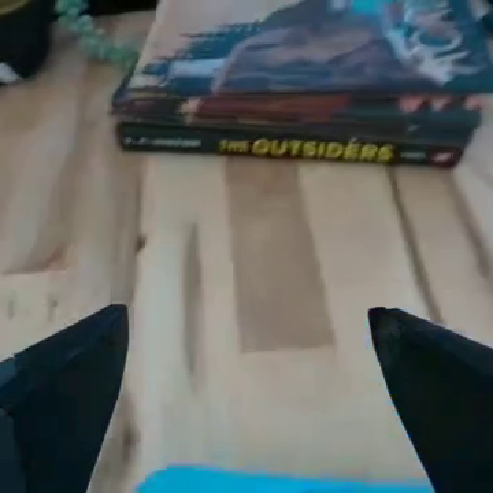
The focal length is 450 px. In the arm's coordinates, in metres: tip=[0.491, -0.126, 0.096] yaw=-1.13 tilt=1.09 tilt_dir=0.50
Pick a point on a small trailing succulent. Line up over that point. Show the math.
Small trailing succulent: pixel (103, 49)
Where the gripper would land: (268, 454)
Error right in the image: about -0.116 m
Error up in the image: about 0.332 m
Image right, in the arm's axes = (cos(yaw), sin(yaw)) = (cos(-1.13), sin(-1.13)) = (0.427, -0.904)
Image up, in the arm's axes = (-sin(yaw), cos(yaw)) = (0.904, 0.427)
Move = error right * image right + error up * image up = -0.116 * (0.427, -0.904) + 0.332 * (0.904, 0.427) = (0.251, 0.247) m
Goal = tip + move = (0.491, -0.126) + (0.251, 0.247) = (0.742, 0.121) m
Distance to move = sqrt(0.251^2 + 0.247^2) = 0.352 m
Lined up before the move (within 0.02 m)? 0.352 >= 0.02, so no
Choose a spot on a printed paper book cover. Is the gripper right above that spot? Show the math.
Printed paper book cover: pixel (377, 48)
Where the gripper would land: (268, 454)
Error right in the image: about 0.088 m
Error up in the image: about 0.222 m
Image right, in the arm's axes = (cos(yaw), sin(yaw)) = (cos(-1.13), sin(-1.13)) = (0.427, -0.904)
Image up, in the arm's axes = (-sin(yaw), cos(yaw)) = (0.904, 0.427)
Move = error right * image right + error up * image up = 0.088 * (0.427, -0.904) + 0.222 * (0.904, 0.427) = (0.238, 0.015) m
Goal = tip + move = (0.491, -0.126) + (0.238, 0.015) = (0.729, -0.111) m
Distance to move = sqrt(0.238^2 + 0.015^2) = 0.238 m
Lined up (within 0.02 m)? 0.238 >= 0.02, so no
